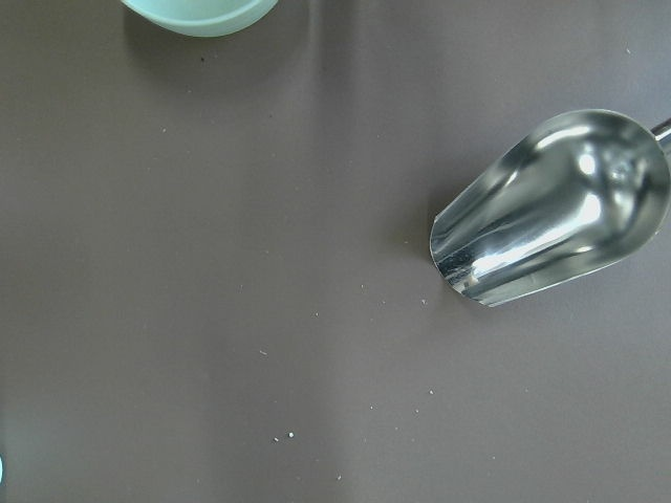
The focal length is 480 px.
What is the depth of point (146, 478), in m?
0.344
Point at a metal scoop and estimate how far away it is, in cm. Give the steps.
Location: (574, 199)
Edge pixels: (531, 131), (581, 275)
Span in pixels = √((581 - 531)² + (275 - 131)²) = 152 px
Actual span ≈ 9.9 cm
Depth = focal length × actual span / span in pixels = 480 × 9.9 / 152 = 31.3 cm
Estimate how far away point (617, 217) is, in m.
0.307
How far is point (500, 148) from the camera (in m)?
0.339
